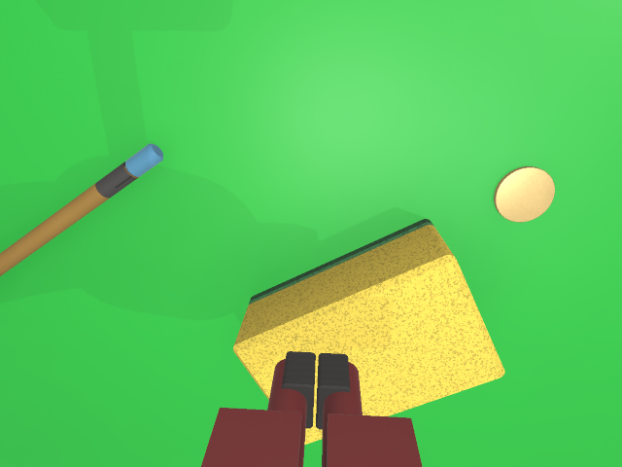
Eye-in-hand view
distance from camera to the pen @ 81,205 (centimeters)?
Looking through the camera, the pen @ 81,205 is about 16.3 centimeters away.
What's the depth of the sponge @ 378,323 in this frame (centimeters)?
In this image, the depth of the sponge @ 378,323 is roughly 14.2 centimeters.
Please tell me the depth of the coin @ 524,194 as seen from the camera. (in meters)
The distance from the camera to the coin @ 524,194 is 0.158 meters.
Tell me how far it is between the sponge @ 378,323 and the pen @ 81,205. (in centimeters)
In the real scene, the sponge @ 378,323 and the pen @ 81,205 are separated by 12.9 centimeters, point to point.
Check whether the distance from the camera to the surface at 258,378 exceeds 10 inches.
no
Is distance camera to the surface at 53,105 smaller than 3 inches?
no
